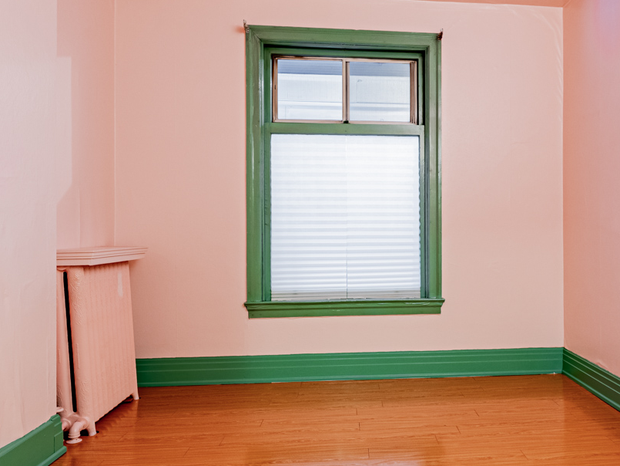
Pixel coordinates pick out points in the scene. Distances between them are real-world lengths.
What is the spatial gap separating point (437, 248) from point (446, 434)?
1.50m

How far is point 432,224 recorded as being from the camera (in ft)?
13.9

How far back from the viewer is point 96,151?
4.02 metres

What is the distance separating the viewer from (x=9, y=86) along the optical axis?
8.75 ft

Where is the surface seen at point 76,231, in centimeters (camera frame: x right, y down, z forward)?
(-115, 0, 367)

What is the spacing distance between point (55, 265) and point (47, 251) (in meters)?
0.12

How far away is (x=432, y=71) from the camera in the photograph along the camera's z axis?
4.21 meters

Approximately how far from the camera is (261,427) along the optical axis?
3.31 meters

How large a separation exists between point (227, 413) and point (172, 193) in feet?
4.78

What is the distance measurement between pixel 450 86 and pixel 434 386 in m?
1.95

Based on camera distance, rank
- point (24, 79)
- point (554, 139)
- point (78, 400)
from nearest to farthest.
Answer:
point (24, 79) < point (78, 400) < point (554, 139)

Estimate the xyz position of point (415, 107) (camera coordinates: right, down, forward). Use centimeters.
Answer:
(73, -85, 438)

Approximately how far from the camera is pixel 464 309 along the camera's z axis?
425 cm

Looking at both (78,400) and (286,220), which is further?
(286,220)

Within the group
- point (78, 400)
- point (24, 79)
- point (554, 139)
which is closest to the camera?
point (24, 79)

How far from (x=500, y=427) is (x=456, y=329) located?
123cm

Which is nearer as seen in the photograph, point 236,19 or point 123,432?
point 123,432

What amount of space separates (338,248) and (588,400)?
186 cm

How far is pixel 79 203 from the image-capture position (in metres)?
3.74

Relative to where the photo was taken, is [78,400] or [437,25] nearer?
[78,400]

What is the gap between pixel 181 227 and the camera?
434 cm

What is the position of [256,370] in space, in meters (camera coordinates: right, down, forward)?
(-0.31, 0.88, 4.31)

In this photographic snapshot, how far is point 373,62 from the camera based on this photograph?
441 centimetres
